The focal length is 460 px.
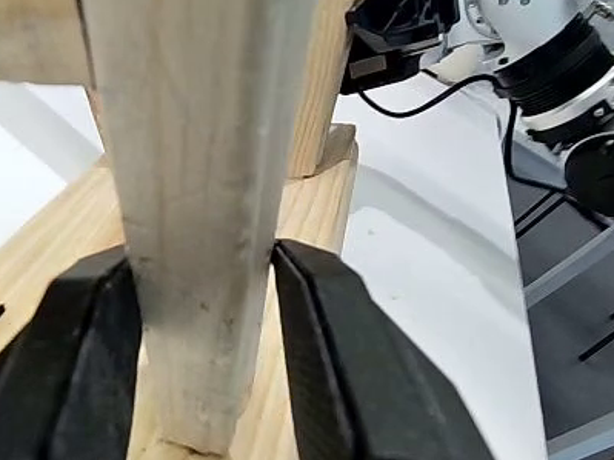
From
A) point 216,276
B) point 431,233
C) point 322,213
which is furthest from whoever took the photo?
point 431,233

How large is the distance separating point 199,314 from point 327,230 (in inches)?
7.82

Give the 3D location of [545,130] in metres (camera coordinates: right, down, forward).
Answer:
(0.166, -0.070, 0.359)

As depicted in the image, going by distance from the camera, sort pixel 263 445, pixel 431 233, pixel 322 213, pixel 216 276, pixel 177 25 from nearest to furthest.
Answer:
pixel 177 25
pixel 216 276
pixel 263 445
pixel 322 213
pixel 431 233

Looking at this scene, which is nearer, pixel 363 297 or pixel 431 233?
pixel 363 297

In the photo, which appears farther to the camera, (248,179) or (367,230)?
(367,230)

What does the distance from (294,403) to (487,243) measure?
15.91 inches

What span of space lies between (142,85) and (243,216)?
25 mm

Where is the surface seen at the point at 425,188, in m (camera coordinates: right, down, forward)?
(0.112, -0.040, 0.471)

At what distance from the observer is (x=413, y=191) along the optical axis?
455mm

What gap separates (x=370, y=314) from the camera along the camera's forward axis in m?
0.068

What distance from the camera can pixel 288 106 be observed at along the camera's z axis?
6.7 centimetres

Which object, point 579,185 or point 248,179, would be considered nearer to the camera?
point 248,179

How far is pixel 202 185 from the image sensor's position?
0.069 m

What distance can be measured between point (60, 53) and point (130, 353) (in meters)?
0.050

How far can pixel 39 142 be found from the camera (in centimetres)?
27.3

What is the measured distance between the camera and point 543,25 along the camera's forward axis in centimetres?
33.2

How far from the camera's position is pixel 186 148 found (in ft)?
0.215

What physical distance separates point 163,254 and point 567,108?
0.345 m

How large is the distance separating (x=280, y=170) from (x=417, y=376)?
36 mm

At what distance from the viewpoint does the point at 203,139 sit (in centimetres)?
6.4

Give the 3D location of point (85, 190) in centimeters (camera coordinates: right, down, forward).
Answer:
(-11.3, -2.1, 22.6)

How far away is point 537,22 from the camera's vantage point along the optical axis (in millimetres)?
331
